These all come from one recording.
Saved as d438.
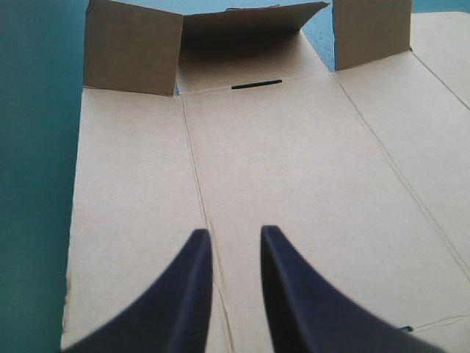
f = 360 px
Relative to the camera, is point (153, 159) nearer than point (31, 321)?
no
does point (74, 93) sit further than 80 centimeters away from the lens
no
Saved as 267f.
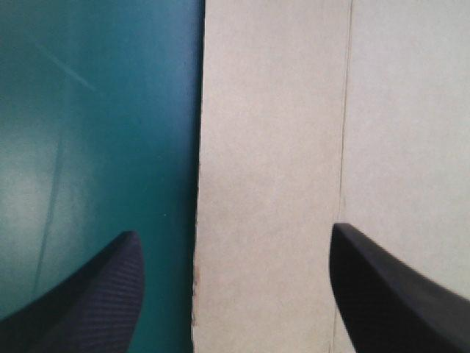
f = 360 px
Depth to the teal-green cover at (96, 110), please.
22.6 centimeters
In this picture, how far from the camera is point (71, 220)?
22.5 centimeters
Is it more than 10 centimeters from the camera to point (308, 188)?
yes
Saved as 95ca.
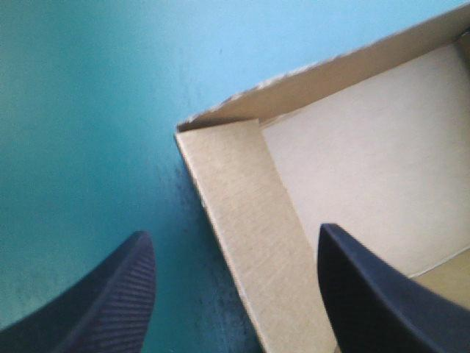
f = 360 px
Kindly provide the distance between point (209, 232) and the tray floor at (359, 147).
16.1 centimeters
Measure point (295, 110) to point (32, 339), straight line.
30.2 centimeters
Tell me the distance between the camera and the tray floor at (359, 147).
34.2 centimeters
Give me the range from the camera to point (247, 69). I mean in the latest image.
34.2 centimeters
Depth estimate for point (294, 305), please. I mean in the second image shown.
24.8 centimeters
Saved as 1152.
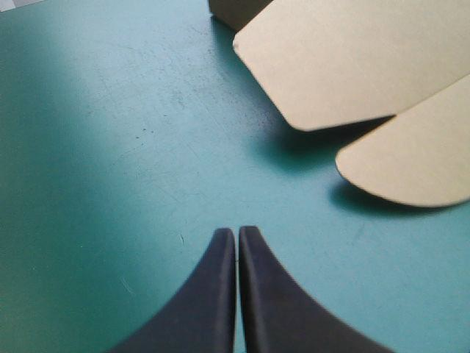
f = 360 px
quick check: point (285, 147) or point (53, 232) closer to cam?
point (53, 232)
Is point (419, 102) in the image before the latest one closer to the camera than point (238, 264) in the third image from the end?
no
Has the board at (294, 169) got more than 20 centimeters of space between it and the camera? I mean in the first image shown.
yes
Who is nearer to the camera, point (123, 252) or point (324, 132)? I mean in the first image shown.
point (123, 252)
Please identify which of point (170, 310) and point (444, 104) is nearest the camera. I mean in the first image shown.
point (170, 310)
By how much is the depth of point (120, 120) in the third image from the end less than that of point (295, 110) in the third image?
11.3 centimeters
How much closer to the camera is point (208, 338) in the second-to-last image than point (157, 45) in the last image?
21.3 centimeters
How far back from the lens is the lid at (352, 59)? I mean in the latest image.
34.1 centimeters
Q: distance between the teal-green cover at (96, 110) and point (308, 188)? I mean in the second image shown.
14.6 centimeters
